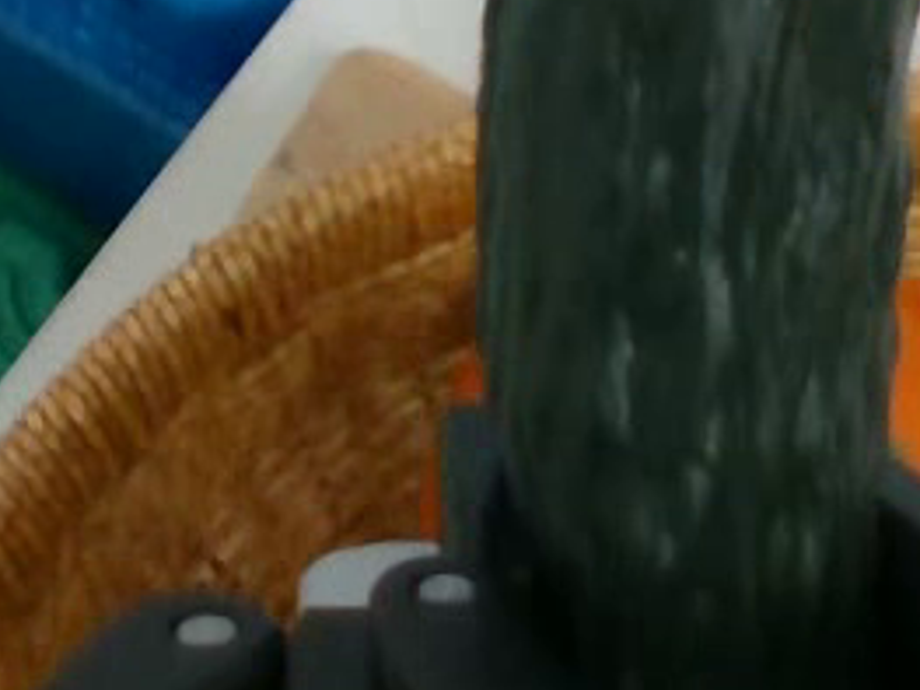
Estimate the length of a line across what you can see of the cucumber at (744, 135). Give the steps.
Real span ≈ 3.1 cm
Opposite edges: (479, 123), (909, 144)
Span in pixels = sqrt((909 - 479)^2 + (144 - 123)^2) = 431 px
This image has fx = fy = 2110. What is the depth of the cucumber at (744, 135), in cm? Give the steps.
Depth = focal length * real span / span in pixels = 2110 * 3.1 / 431 = 15.2 cm
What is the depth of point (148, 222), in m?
0.39
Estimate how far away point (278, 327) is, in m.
0.31
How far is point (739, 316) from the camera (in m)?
0.15
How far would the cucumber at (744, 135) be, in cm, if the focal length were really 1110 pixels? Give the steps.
Depth = focal length * real span / span in pixels = 1110 * 3.1 / 431 = 8.0 cm
